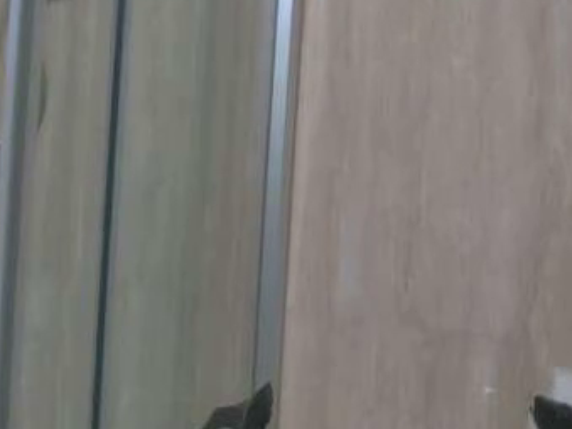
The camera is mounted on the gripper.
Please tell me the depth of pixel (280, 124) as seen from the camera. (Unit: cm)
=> 76.5 centimeters
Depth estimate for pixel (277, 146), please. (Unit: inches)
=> 29.9 inches
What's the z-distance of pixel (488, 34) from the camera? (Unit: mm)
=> 760 millimeters
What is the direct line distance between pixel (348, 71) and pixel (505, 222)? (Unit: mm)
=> 283 millimeters
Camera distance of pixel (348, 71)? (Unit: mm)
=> 817 millimeters
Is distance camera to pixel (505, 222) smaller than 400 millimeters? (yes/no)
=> no
